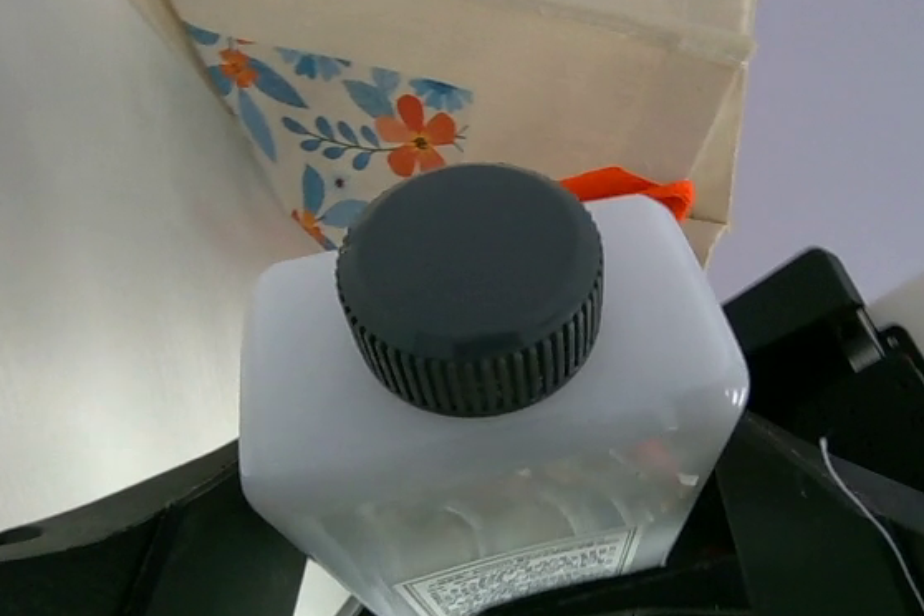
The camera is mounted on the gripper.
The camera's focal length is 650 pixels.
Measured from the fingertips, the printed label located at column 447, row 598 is 4.3 cm away.
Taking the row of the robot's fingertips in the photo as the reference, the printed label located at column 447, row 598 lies below it.
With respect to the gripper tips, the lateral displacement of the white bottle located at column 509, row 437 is 0.1 cm to the left.
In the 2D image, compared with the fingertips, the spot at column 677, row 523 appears lower.
